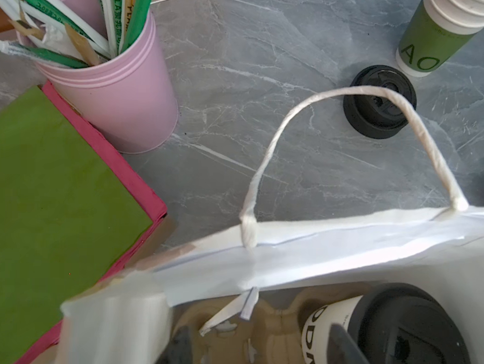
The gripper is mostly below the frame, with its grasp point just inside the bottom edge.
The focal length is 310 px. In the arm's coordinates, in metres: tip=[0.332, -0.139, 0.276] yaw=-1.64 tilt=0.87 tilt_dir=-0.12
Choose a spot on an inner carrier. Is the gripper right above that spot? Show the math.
Inner carrier: pixel (245, 354)
Going straight down, the gripper lands at: (241, 317)
Error right in the image ≈ 0.005 m
Error up in the image ≈ -0.034 m
Image right, in the arm's axes = (cos(yaw), sin(yaw)) = (cos(-1.64), sin(-1.64)) = (-0.069, -0.998)
Image up, in the arm's axes = (-sin(yaw), cos(yaw)) = (0.998, -0.069)
Move = error right · image right + error up · image up = 0.005 · (-0.069, -0.998) + (-0.034) · (0.998, -0.069) = (-0.034, -0.003) m
Goal = tip + move = (0.332, -0.139) + (-0.034, -0.003) = (0.298, -0.142) m
Length of the move = √((-0.034)² + (-0.003)²) = 0.034 m
Lined up (within 0.02 m)? 0.034 ≥ 0.02, so no
